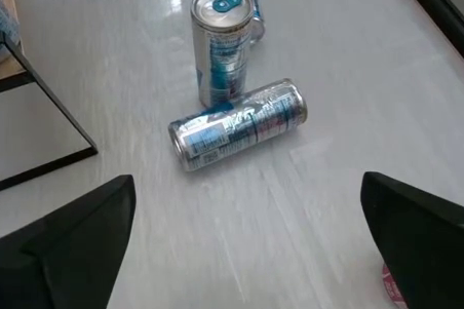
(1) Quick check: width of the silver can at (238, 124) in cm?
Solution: 4.7
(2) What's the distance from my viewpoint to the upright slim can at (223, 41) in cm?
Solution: 27.4
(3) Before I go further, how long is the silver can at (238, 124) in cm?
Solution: 13.5
